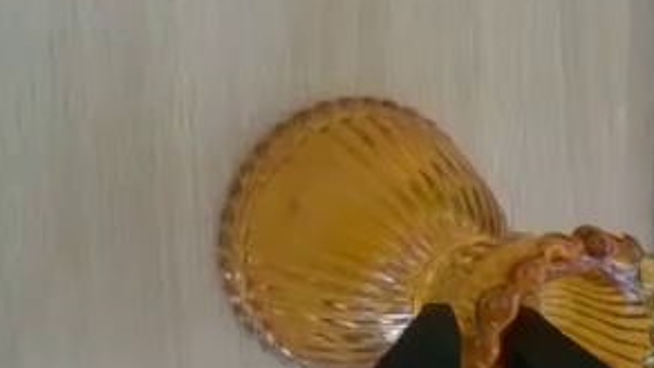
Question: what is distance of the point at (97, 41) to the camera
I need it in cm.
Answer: 15.9 cm.

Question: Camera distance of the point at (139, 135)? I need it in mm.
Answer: 164 mm.

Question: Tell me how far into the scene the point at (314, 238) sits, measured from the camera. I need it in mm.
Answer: 150 mm.

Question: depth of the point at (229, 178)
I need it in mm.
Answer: 172 mm.

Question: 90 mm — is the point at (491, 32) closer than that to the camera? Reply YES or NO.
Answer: NO.

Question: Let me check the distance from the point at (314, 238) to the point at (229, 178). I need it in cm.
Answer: 3.2 cm.

